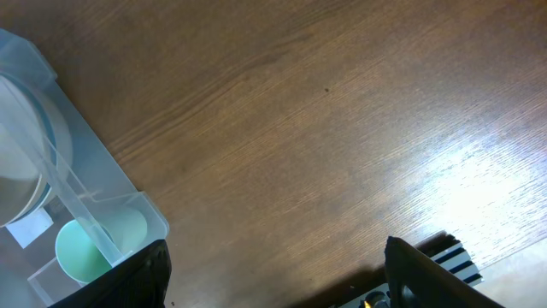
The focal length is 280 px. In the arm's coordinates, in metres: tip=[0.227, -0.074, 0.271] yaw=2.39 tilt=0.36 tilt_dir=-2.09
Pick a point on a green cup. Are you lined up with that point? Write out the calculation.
Green cup: pixel (84, 264)
Spot straight below the gripper: (290, 163)
Error right in the picture: about -0.252 m
Error up in the picture: about -0.122 m
Picture right, in the arm's axes = (cos(yaw), sin(yaw)) = (cos(2.39), sin(2.39)) = (-0.731, 0.683)
Picture up, in the arm's axes = (-sin(yaw), cos(yaw)) = (-0.683, -0.731)
Move = error right * picture right + error up * picture up = -0.252 * (-0.731, 0.683) + (-0.122) * (-0.683, -0.731) = (0.268, -0.083) m
Goal = tip + move = (0.227, -0.074) + (0.268, -0.083) = (0.495, -0.157) m
Length of the move = sqrt(0.268^2 + (-0.083)^2) = 0.281 m
Lined up (within 0.02 m)? 0.281 >= 0.02, so no
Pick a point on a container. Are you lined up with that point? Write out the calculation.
Container: pixel (73, 148)
Spot straight below the gripper: (290, 163)
Error right in the picture: about -0.317 m
Error up in the picture: about 0.017 m
Picture right, in the arm's axes = (cos(yaw), sin(yaw)) = (cos(2.39), sin(2.39)) = (-0.731, 0.683)
Picture up, in the arm's axes = (-sin(yaw), cos(yaw)) = (-0.683, -0.731)
Move = error right * picture right + error up * picture up = -0.317 * (-0.731, 0.683) + 0.017 * (-0.683, -0.731) = (0.220, -0.229) m
Goal = tip + move = (0.227, -0.074) + (0.220, -0.229) = (0.447, -0.303) m
Length of the move = sqrt(0.220^2 + (-0.229)^2) = 0.318 m
Lined up (within 0.02 m)? 0.318 >= 0.02, so no
